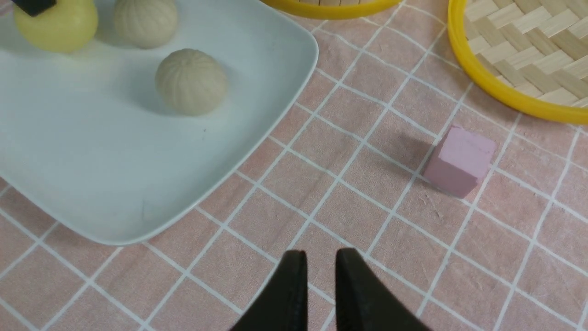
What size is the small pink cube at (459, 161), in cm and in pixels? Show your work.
True size ≈ 4.8 cm
Edges: (447, 192), (472, 133)
Size in pixels = √((472 - 447)² + (192 - 133)²) = 64 px
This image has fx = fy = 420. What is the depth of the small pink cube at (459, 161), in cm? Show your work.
Distance = focal length × true size / size in pixels = 420 × 4.8 / 64 = 31.5 cm
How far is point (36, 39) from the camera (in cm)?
32.0
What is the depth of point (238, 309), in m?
0.276
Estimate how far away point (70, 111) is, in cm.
33.4
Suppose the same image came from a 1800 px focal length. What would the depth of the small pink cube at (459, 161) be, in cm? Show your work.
Distance = focal length × true size / size in pixels = 1800 × 4.8 / 64 = 135.0 cm
